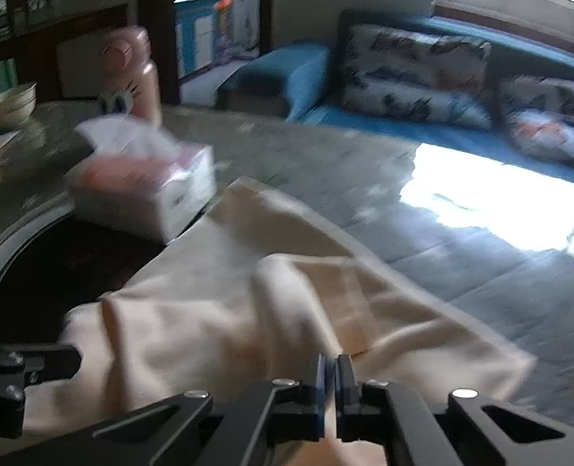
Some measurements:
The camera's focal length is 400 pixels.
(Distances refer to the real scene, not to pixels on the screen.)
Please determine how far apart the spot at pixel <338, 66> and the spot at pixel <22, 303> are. 163.7 cm.
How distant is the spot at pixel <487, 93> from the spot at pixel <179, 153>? 161.6 cm.
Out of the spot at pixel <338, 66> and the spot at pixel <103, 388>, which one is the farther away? The spot at pixel <338, 66>.
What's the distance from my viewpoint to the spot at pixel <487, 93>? 152.3 cm.
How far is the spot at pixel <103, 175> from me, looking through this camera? 33.1 cm.
